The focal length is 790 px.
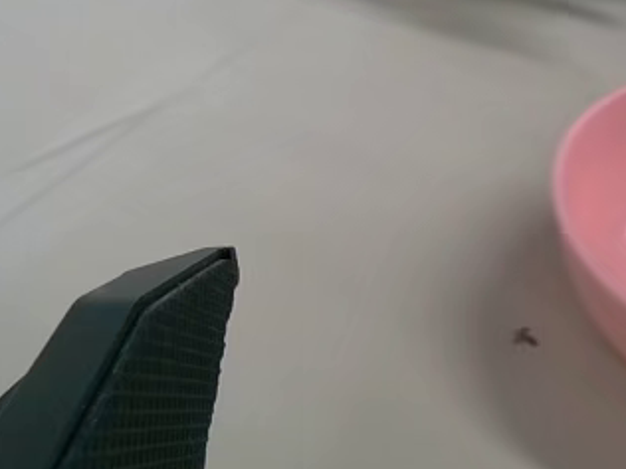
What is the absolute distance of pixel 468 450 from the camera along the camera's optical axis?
22.9cm

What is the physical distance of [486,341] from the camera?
256 mm

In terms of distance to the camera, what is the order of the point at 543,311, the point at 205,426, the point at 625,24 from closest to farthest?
the point at 205,426, the point at 543,311, the point at 625,24

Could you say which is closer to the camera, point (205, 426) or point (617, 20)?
point (205, 426)

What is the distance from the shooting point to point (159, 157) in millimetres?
368

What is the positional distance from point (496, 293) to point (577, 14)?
0.672 ft

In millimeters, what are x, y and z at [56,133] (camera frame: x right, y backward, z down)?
(-123, -398, -50)

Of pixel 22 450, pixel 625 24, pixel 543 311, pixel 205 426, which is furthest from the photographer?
pixel 625 24

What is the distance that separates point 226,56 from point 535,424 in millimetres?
274

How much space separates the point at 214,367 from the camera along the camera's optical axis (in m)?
0.098

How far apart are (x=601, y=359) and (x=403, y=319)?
6.8 centimetres

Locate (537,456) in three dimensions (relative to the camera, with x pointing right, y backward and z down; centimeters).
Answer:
(6.5, -22.3, 6.5)

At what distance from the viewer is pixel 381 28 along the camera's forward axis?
0.422 m

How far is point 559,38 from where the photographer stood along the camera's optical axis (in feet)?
1.259

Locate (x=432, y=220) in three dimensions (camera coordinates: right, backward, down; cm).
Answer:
(4.7, -30.2, -0.5)

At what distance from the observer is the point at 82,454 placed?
65mm

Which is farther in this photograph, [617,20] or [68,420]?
[617,20]

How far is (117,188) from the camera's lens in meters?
0.356

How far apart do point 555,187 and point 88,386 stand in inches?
7.26

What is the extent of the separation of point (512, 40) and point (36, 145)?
0.239 metres

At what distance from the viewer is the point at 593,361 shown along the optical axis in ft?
0.790

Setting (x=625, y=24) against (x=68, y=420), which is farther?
(x=625, y=24)

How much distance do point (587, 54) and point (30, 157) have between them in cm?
27.2
